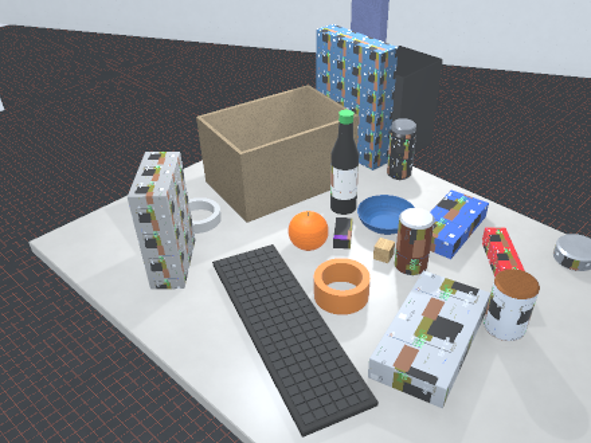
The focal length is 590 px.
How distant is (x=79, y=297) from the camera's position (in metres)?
2.390

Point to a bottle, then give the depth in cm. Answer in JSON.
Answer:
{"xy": [344, 167], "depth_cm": 123.5}

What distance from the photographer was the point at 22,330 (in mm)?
2250

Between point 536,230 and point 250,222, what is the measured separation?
2.044 ft

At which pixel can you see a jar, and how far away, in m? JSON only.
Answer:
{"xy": [402, 149], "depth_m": 1.360}

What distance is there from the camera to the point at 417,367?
89.4 centimetres

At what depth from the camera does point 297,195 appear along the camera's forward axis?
133.5 cm

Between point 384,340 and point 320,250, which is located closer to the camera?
point 384,340

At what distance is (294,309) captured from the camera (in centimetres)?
104.9

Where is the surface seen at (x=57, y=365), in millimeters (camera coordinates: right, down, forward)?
(-848, 515, 2106)

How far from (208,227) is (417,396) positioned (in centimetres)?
58.7

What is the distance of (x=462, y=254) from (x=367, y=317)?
0.902ft

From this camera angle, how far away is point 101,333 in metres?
2.226

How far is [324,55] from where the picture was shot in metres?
1.419

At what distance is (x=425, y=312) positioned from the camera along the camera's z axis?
3.247 ft

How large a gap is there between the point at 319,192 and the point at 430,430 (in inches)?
25.84

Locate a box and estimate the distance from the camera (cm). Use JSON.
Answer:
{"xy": [429, 338], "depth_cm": 94.0}

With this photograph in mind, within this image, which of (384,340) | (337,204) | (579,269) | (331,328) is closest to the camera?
(384,340)

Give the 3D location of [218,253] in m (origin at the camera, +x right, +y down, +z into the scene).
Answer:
(-0.158, 0.065, 1.210)

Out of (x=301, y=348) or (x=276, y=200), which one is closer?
(x=301, y=348)
